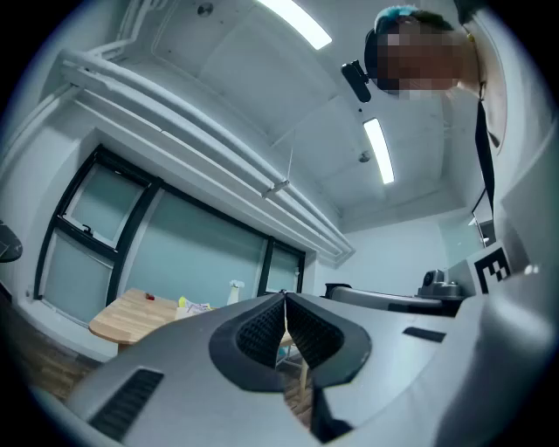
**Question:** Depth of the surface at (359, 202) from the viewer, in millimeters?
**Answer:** Roughly 3191 mm from the viewpoint.

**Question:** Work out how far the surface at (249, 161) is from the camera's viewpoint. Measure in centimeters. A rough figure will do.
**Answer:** The camera is 106 cm from the surface at (249, 161).

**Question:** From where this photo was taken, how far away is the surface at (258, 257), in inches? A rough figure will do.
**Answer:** About 74 in from the camera.

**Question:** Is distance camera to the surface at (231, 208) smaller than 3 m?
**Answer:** yes

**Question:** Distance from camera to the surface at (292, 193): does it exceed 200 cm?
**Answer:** no

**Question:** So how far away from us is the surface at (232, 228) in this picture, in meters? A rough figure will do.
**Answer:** 1.69 m, roughly.

